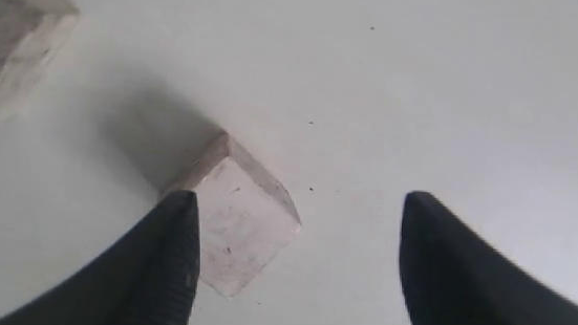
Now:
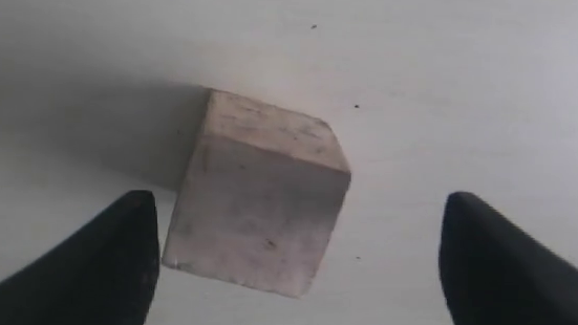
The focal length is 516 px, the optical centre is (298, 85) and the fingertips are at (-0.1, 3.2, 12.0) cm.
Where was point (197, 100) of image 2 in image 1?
[210, 134]
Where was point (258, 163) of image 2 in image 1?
[249, 191]
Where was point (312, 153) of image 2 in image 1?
[280, 201]
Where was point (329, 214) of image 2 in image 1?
[275, 246]
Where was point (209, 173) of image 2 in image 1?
[216, 182]
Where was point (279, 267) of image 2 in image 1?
[224, 270]
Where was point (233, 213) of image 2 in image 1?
[216, 217]
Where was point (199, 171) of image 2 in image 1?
[211, 178]
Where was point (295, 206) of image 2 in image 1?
[256, 230]
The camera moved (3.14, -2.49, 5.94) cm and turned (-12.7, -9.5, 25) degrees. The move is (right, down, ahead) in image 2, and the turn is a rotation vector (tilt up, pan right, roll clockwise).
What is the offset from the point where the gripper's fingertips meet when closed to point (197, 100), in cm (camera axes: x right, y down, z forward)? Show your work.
Same point in image 1: (210, 134)
Lens distortion: small
With the camera's turn undone = (210, 134) rotated by (12.7, 9.5, -25) degrees = (298, 36)
Parallax in x = 298 - 197 = 101 px
Pixels from centre = 298 - 298 = 0 px
Depth = (focal length * move right - pixels from centre * move ahead) / parallax = (516 * 3.14 - 0 * 5.94) / 101 = (1620.24 - 0) / 101 = 1620.24 / 101 = 16.0 cm
Right of the camera = (x - centre x) * depth / focal length = (197 - 298) * 16.0 / 516 = -3.1 cm
Down from the camera = (y - centre y) * depth / focal length = (100 - 85) * 16.0 / 516 = 0.5 cm
From the fingertips = (right, down, depth) - fingertips = (-3.1, 0.5, 16.0) - (-0.1, 3.2, 12.0) = (-3.0, -2.7, 4.0) cm
Would closing now pinch that exact spot? no
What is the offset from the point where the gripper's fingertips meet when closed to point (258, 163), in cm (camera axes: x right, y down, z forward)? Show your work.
Same point in image 1: (249, 191)
Lens distortion: small
With the camera's turn undone = (249, 191) rotated by (12.7, 9.5, -25) degrees = (357, 71)
Parallax in x = 357 - 258 = 99 px
Pixels from centre = 357 - 298 = 59 px
Depth = (focal length * move right - pixels from centre * move ahead) / parallax = (516 * 3.14 - 59 * 5.94) / 99 = (1620.24 - 350.46) / 99 = 1269.78 / 99 = 12.8 cm
Right of the camera = (x - centre x) * depth / focal length = (258 - 298) * 12.8 / 516 = -1.0 cm
Down from the camera = (y - centre y) * depth / focal length = (163 - 85) * 12.8 / 516 = 1.9 cm
From the fingertips = (right, down, depth) - fingertips = (-1.0, 1.9, 12.8) - (-0.1, 3.2, 12.0) = (-0.9, -1.3, 0.8) cm
Would closing now pinch that exact spot? maybe
